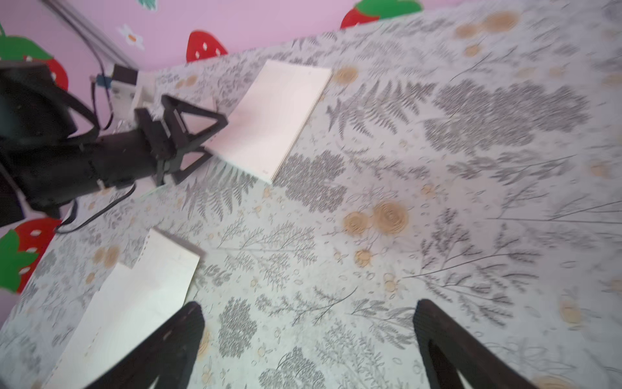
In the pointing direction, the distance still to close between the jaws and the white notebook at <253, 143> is 31.9 cm.
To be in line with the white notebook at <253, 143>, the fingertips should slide 9.9 cm left.
